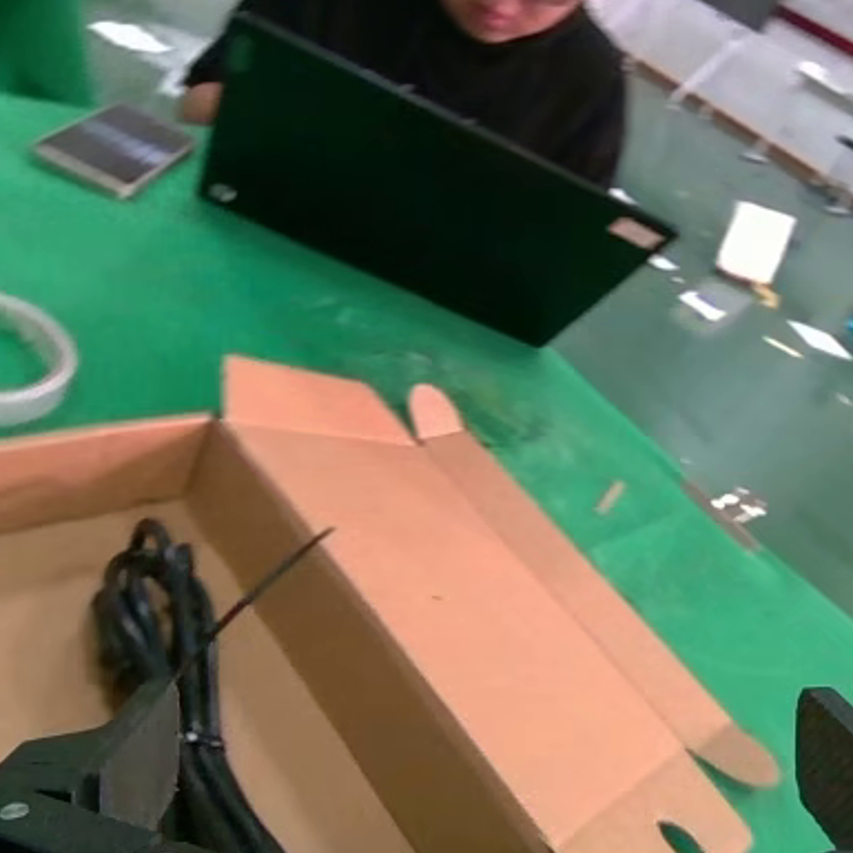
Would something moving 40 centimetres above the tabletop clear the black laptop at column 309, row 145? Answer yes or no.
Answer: Yes.
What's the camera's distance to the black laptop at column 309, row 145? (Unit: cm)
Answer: 62 centimetres.
